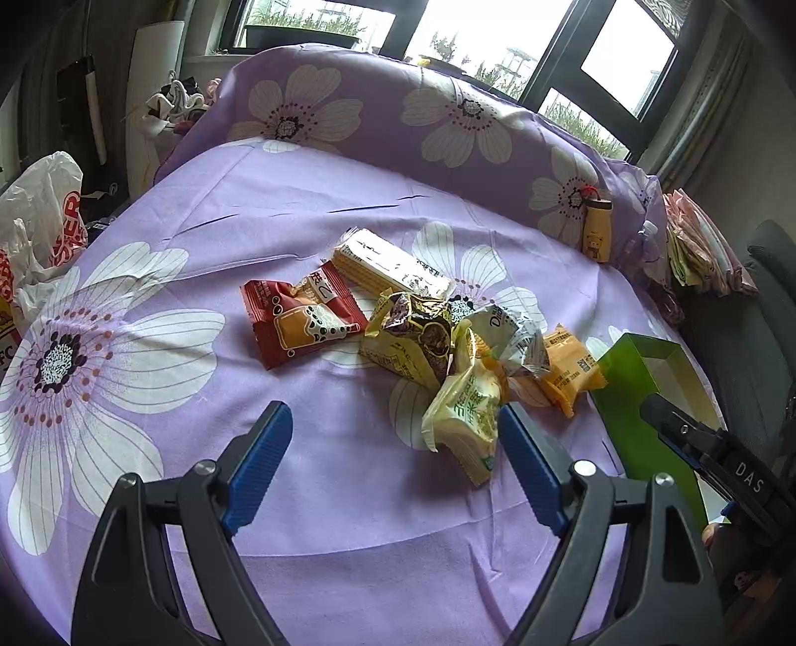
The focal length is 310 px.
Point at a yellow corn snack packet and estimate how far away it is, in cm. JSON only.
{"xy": [407, 333], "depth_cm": 17.2}
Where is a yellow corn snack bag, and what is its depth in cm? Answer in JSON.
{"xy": [576, 371], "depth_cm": 23.2}
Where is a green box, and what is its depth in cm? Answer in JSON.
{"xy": [640, 366], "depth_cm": 21.3}
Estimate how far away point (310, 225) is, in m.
0.27
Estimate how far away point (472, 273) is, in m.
0.33
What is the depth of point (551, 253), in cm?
45.7
